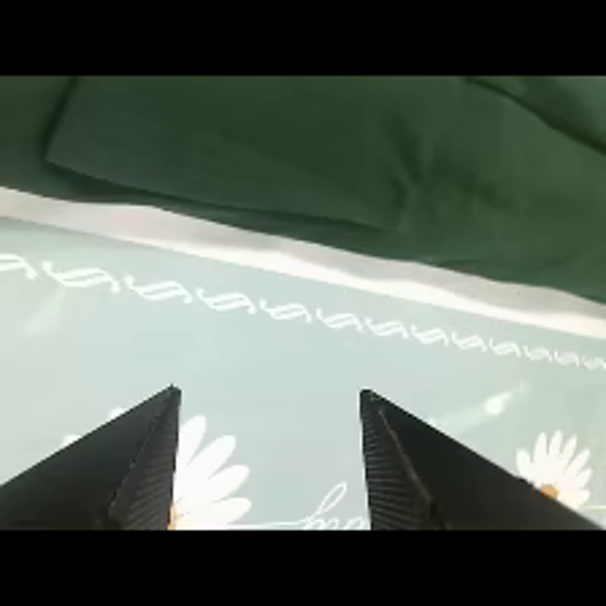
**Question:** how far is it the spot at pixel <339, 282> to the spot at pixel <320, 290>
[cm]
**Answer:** 1.3 cm

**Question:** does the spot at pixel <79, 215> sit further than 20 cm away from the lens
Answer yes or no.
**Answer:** Yes

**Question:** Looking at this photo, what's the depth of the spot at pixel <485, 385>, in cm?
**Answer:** 42.6 cm

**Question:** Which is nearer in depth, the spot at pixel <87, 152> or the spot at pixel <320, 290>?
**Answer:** The spot at pixel <87, 152>

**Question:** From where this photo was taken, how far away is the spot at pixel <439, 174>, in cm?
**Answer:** 34.2 cm

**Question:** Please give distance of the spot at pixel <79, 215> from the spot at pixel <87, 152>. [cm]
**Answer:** 2.6 cm

